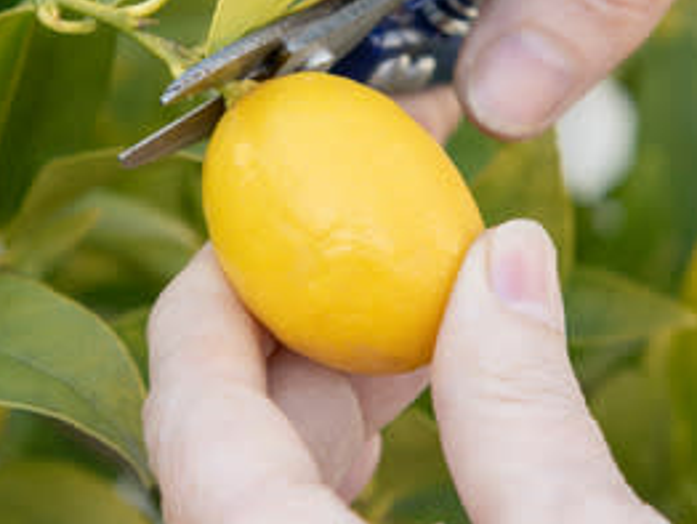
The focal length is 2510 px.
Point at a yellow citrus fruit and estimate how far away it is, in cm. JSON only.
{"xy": [336, 222], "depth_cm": 37.8}
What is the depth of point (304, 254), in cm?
38.1
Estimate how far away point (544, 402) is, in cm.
38.1
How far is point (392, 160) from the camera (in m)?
0.386
